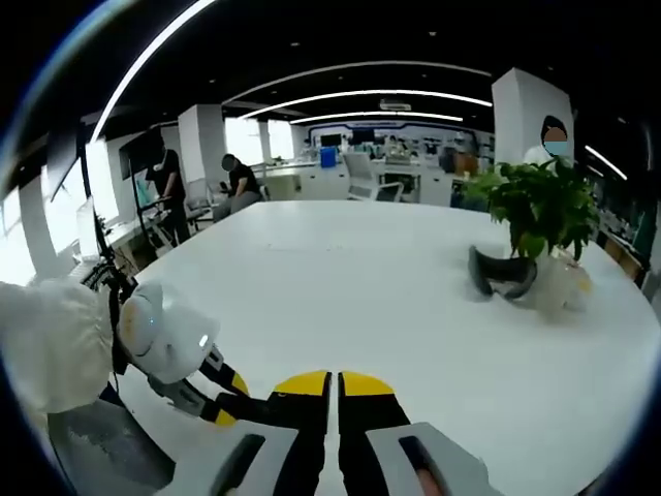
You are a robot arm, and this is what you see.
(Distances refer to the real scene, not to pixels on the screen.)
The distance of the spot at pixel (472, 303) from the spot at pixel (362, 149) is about 4755 millimetres.
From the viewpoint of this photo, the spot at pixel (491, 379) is 221 millimetres away.
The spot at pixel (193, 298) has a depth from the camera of 445 millimetres.
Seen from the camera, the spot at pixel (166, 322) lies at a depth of 109 millimetres.
